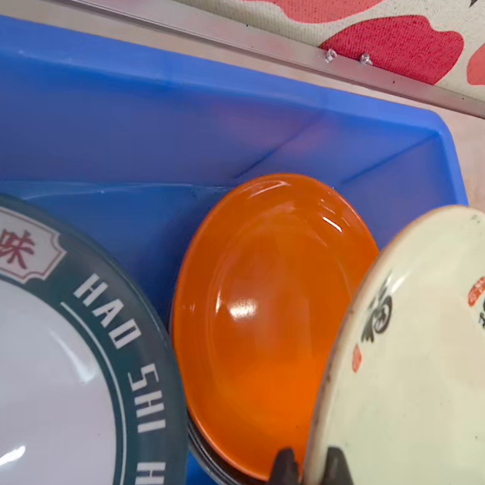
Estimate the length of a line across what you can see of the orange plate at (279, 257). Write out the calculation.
Real size ≈ 13.8 cm
Edge pixels: (212, 446), (309, 178)
Size in the image = √((309 − 212)² + (446 − 178)²) = 285 px
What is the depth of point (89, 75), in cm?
13.6
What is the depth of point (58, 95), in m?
0.141
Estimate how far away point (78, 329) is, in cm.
17.2
